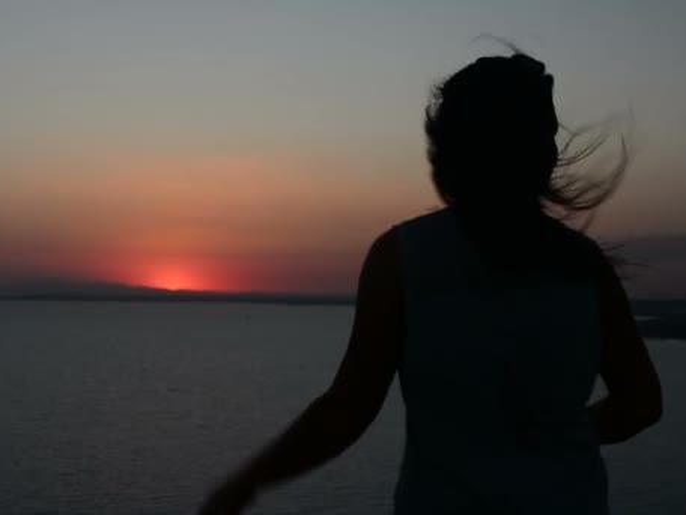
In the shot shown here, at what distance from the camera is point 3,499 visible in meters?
35.5

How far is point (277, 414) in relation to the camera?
60867mm

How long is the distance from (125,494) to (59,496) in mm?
2498

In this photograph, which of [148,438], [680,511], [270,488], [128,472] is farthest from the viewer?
[148,438]

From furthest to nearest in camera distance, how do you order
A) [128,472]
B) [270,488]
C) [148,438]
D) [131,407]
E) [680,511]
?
[131,407], [148,438], [128,472], [680,511], [270,488]

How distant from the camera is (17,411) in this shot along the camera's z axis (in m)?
62.3

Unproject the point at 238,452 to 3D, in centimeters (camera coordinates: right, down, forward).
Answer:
(-498, 927, 4638)

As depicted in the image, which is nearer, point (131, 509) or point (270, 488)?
point (270, 488)

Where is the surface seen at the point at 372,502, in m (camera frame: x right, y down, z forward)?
(1.04, 8.67, 34.65)

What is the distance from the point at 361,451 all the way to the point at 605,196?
45.4m

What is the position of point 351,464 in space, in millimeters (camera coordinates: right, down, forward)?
(356, 8997, 42484)

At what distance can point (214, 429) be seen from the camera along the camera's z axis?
54.1 meters

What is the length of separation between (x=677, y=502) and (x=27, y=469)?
26368 mm

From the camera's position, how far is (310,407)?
1503mm

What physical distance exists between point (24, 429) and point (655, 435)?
3445cm

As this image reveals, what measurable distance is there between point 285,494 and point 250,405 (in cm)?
2891

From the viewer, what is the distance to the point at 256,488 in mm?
1477

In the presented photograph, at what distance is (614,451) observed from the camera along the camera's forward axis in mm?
46360

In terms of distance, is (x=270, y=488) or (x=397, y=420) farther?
(x=397, y=420)

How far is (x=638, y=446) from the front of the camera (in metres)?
48.0

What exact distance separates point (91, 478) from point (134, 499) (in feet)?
17.3

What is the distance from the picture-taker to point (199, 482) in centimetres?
3899
